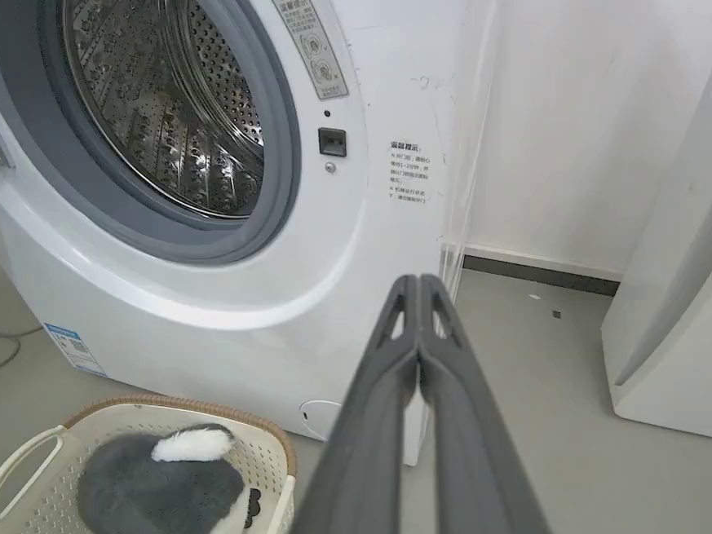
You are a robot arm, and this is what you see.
Q: Can you tell how far the point at (141, 253) is from the camera? A rough figure will do.
A: 51 cm.
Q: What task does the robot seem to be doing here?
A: It seems to be loading a soft grey and white item from a basket into a washing machine.
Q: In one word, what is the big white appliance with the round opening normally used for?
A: Washing
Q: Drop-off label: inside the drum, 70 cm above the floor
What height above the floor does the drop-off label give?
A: 70 cm
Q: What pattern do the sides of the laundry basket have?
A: Rows of small holes
Q: Nearer to camera: the point at (375, 138), or the point at (279, 430)?
A: The point at (375, 138).
Q: I'm trying to tell which is farther from the camera, the plush toy at (160, 487) or the point at (334, 268).
A: The plush toy at (160, 487).
